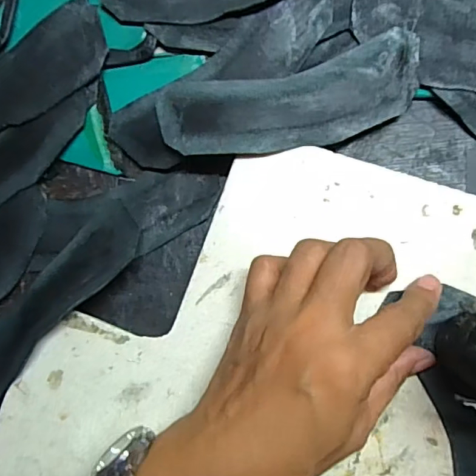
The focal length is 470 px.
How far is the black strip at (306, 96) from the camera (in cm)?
27.2
